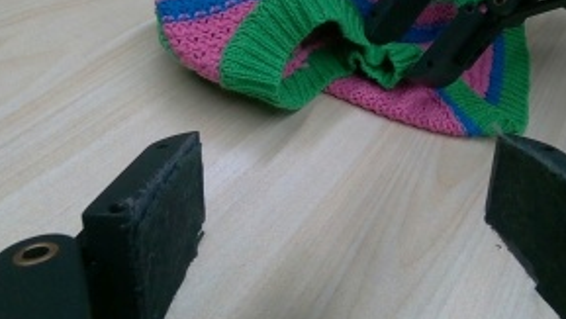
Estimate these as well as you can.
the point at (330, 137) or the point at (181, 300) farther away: the point at (330, 137)
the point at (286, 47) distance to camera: 17.0 centimeters
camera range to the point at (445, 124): 19.3 centimeters
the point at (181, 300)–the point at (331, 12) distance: 12.2 centimeters
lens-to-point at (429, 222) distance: 16.7 centimeters
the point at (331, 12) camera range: 17.1 centimeters
